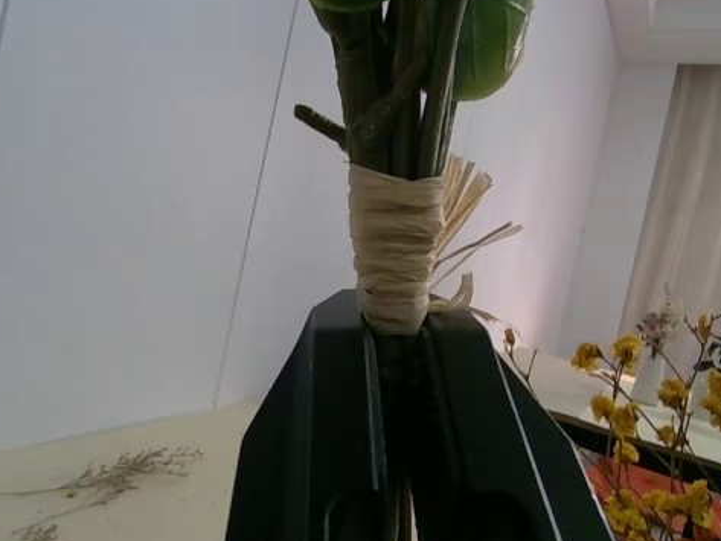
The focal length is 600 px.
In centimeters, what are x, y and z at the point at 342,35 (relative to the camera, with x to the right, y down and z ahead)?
(-0.2, -2.9, 7.3)

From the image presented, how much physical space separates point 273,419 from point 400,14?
49mm

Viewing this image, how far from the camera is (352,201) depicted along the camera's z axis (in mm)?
77

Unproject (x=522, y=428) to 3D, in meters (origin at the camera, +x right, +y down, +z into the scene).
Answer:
(0.017, 0.017, 0.065)

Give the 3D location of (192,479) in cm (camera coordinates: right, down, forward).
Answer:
(-16.5, 20.5, 58.2)

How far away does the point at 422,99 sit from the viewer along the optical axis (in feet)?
0.242

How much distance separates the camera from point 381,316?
0.262ft

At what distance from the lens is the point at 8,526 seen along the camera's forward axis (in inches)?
16.97

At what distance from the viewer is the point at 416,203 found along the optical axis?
7.3 centimetres

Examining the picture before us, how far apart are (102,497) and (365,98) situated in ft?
1.732

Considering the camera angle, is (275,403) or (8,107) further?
(8,107)

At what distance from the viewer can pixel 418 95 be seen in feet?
0.241

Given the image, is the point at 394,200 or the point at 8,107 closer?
the point at 394,200

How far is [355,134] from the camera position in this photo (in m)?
0.074

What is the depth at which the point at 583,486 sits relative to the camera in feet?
0.203

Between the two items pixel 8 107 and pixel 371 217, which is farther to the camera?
pixel 8 107

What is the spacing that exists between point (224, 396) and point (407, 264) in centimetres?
75.1

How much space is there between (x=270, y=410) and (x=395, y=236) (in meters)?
0.026

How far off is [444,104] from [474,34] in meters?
0.011

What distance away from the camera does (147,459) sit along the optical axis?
591mm

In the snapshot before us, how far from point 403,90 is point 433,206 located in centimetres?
1.4
